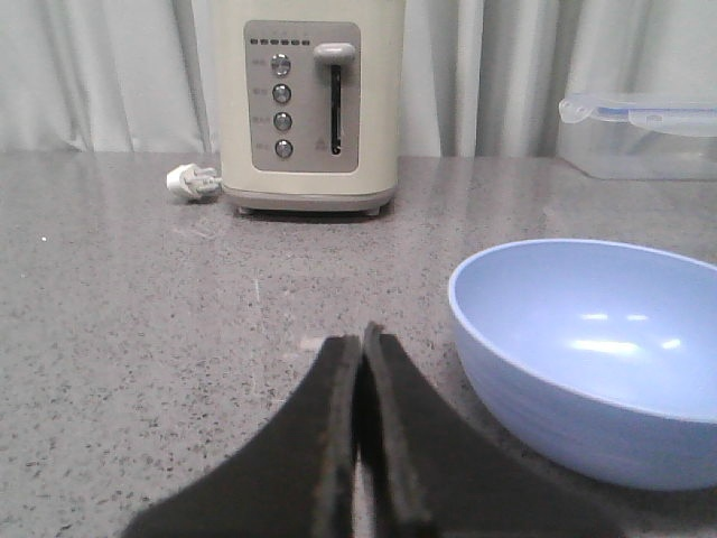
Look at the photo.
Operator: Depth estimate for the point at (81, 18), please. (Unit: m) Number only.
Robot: 0.629
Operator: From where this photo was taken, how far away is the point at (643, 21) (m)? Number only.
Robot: 0.658
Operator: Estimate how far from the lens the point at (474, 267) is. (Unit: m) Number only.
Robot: 0.251
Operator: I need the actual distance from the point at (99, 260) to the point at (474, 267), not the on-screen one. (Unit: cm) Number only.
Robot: 26.6
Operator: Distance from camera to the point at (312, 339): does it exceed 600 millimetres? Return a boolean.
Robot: false
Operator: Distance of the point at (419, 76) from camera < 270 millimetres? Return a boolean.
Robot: false
